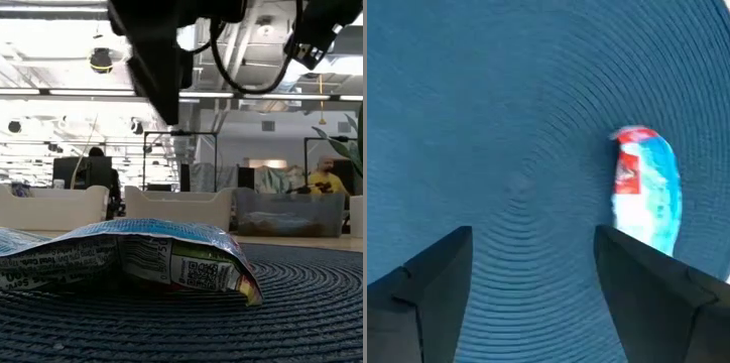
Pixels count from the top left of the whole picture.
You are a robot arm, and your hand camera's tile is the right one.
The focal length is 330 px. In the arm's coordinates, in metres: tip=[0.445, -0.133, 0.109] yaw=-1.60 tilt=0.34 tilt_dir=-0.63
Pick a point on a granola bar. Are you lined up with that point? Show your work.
Granola bar: at (648, 192)
Going straight down, the gripper lands at: (490, 204)
Gap right in the image ≈ 0.097 m
Gap up in the image ≈ 0.008 m
Image right, in the arm's axes = (cos(yaw), sin(yaw)) = (cos(-1.60), sin(-1.60)) = (-0.029, -1.000)
Image up, in the arm's axes = (-sin(yaw), cos(yaw)) = (1.000, -0.029)
Move = gap right * image right + gap up * image up = 0.097 * (-0.029, -1.000) + 0.008 * (1.000, -0.029) = (0.005, -0.097) m
Target = tip + move = (0.445, -0.133) + (0.005, -0.097) = (0.450, -0.230) m
Distance to move = sqrt(0.005^2 + (-0.097)^2) = 0.097 m
Lined up (within 0.02 m)? 0.097 >= 0.02, so no
